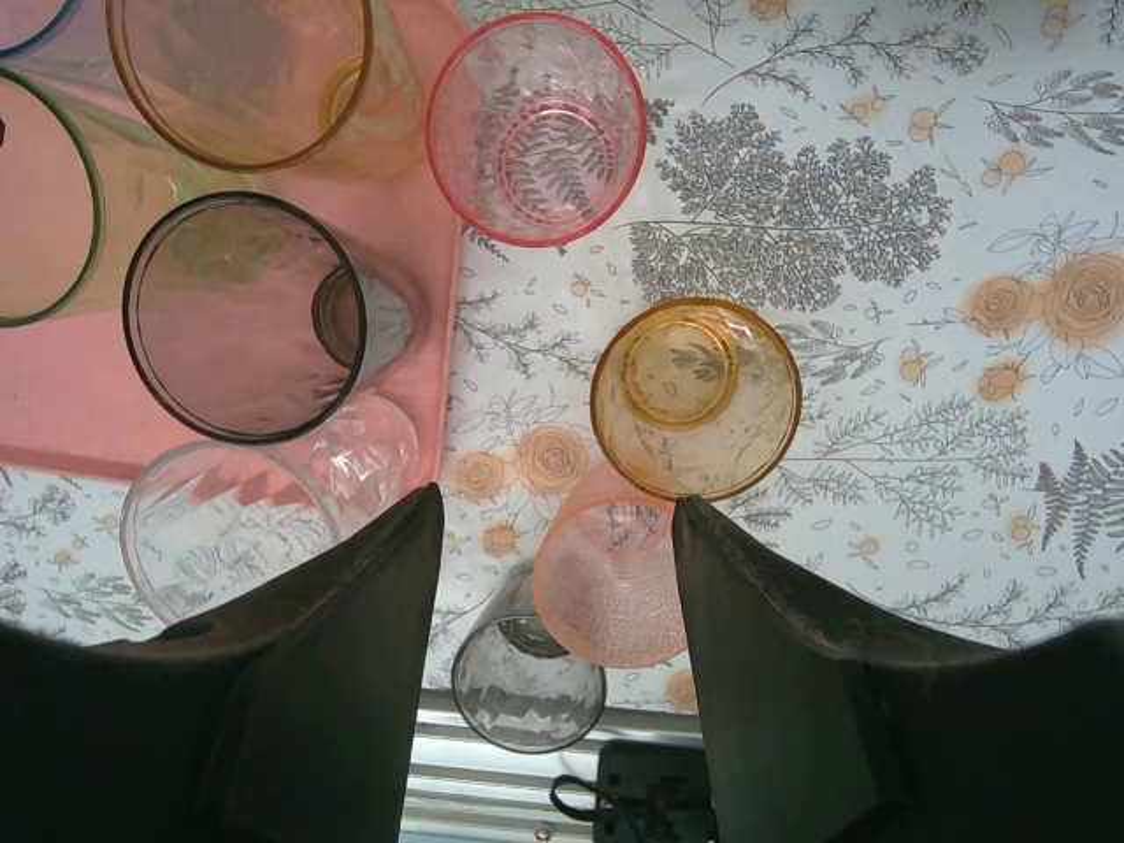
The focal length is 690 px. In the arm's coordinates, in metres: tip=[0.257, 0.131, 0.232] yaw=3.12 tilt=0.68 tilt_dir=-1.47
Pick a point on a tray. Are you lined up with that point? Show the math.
Tray: pixel (79, 413)
Going straight down, the gripper lands at: (595, 404)
Gap right in the picture: about -0.298 m
Gap up in the picture: about -0.024 m
Picture right, in the arm's axes = (cos(yaw), sin(yaw)) = (cos(3.12), sin(3.12)) = (-1.000, 0.022)
Picture up, in the arm's axes = (-sin(yaw), cos(yaw)) = (-0.022, -1.000)
Move = gap right * picture right + gap up * picture up = -0.298 * (-1.000, 0.022) + (-0.024) * (-0.022, -1.000) = (0.299, 0.017) m
New position = tip + move = (0.257, 0.131) + (0.299, 0.017) = (0.556, 0.148) m
Length of the move = sqrt(0.299^2 + 0.017^2) = 0.299 m
Lined up (within 0.02 m)? 0.299 >= 0.02, so no
